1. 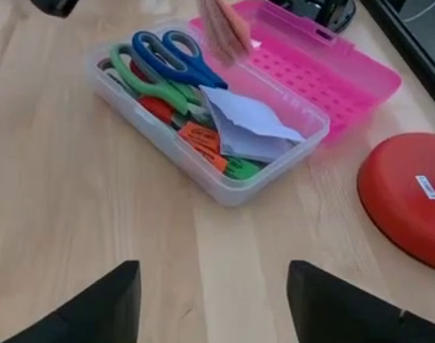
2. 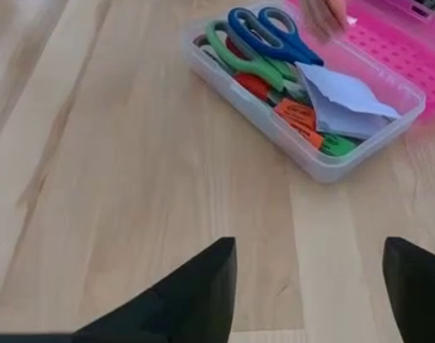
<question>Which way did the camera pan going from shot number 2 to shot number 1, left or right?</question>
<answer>right</answer>
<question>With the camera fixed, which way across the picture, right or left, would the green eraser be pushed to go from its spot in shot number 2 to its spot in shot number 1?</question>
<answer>left</answer>
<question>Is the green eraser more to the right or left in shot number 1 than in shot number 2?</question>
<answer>left</answer>
